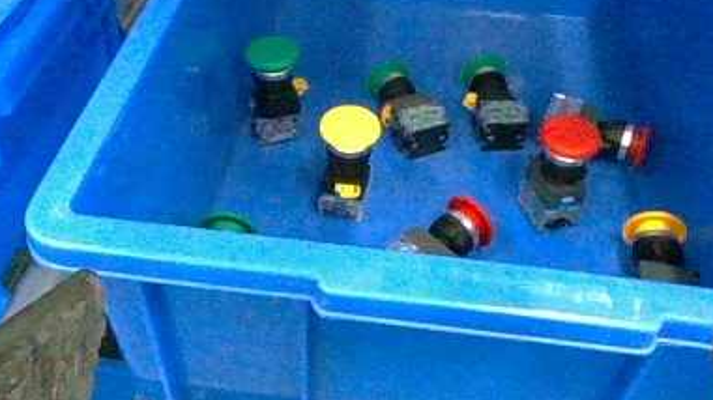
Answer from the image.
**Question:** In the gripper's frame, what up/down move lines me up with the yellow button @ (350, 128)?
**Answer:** 16.7 centimeters down

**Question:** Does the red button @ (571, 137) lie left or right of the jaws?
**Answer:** right

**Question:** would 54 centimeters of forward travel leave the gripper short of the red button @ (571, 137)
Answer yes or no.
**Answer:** no

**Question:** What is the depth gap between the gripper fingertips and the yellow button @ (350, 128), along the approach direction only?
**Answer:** around 36.0 centimeters

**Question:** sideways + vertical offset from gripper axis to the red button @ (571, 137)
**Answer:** 14.5 centimeters right, 17.0 centimeters down

